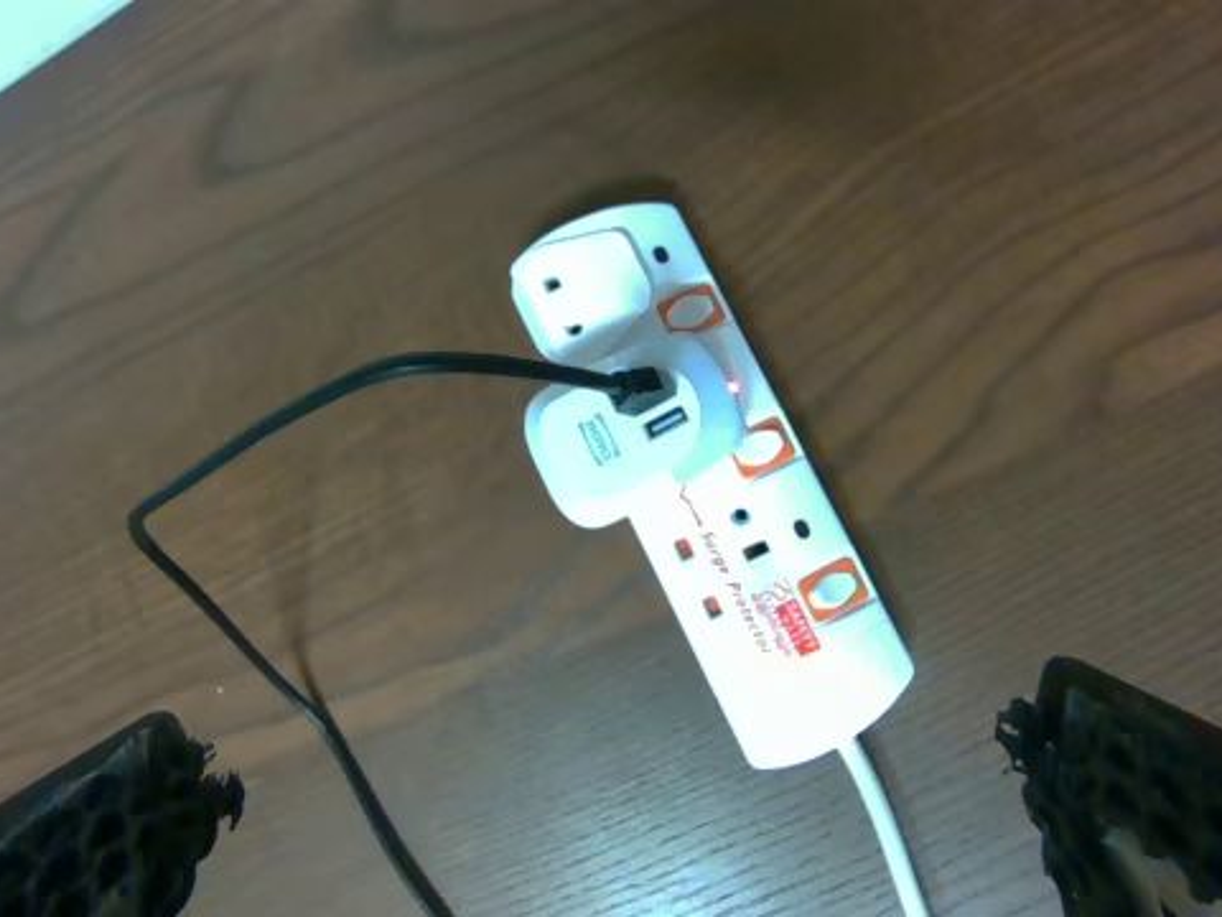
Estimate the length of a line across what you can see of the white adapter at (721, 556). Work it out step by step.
Physical size ~ 20.7 cm
Endpoints: (551, 232), (824, 753)
Size in the image = sqrt((824 - 551)**2 + (753 - 232)**2) = 588 px
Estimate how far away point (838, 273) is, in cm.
30.9
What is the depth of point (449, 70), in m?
0.35
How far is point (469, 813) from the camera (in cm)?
33.4
